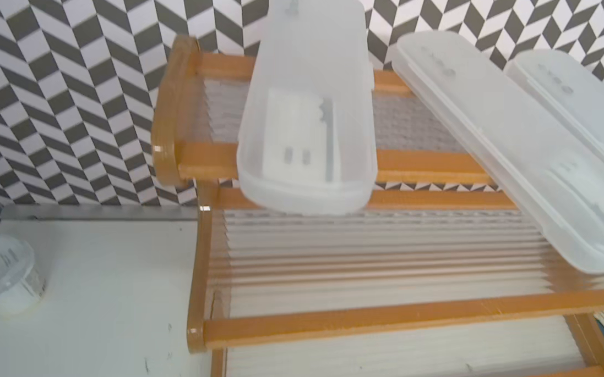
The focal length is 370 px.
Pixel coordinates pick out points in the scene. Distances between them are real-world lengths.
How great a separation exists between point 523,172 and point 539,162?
0.049 feet

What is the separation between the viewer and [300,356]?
43.5cm

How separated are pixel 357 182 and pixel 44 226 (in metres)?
0.500

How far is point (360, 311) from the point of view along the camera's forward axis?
12.19 inches

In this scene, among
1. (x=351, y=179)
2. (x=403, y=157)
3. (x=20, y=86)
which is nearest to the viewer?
(x=351, y=179)

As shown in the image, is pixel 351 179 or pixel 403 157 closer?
pixel 351 179

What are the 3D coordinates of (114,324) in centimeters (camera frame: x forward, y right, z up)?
(46.2, -21.1, -14.9)

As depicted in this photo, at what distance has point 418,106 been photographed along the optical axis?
0.923ft

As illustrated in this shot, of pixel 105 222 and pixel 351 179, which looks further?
pixel 105 222

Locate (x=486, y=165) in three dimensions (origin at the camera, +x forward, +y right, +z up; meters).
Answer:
(0.233, 0.126, 0.014)

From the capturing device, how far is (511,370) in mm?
434

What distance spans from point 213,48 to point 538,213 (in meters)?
0.334

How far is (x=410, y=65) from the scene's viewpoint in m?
0.275

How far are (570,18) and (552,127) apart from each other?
0.235 meters

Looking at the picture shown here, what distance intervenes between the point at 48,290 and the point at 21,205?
0.139m

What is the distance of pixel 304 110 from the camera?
216mm

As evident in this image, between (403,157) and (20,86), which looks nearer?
(403,157)

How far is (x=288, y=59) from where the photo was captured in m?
0.249

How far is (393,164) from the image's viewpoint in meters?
0.227

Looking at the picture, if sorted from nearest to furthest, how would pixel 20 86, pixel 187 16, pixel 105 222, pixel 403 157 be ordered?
1. pixel 403 157
2. pixel 187 16
3. pixel 20 86
4. pixel 105 222

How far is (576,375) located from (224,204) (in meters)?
0.472

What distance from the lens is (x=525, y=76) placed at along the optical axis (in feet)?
0.947

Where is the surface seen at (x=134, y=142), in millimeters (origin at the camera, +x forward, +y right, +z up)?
(492, -198, 51)
